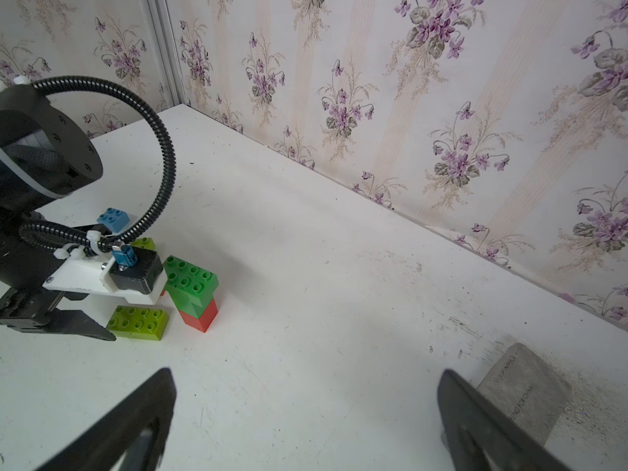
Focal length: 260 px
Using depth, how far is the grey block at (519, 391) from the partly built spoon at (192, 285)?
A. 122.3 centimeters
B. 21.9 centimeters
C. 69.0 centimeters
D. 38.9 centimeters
D. 38.9 centimeters
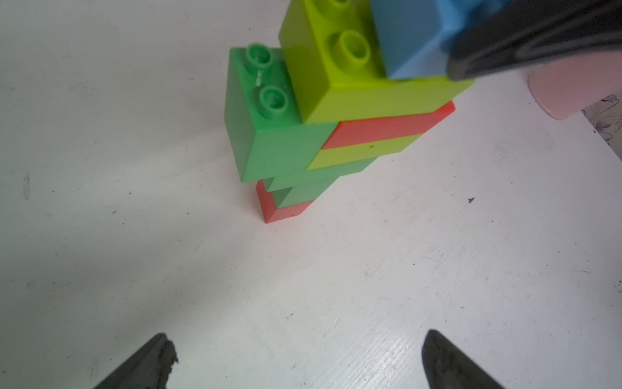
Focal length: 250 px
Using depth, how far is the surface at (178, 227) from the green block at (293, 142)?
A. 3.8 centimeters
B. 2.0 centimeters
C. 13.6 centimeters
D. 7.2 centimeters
C. 13.6 centimeters
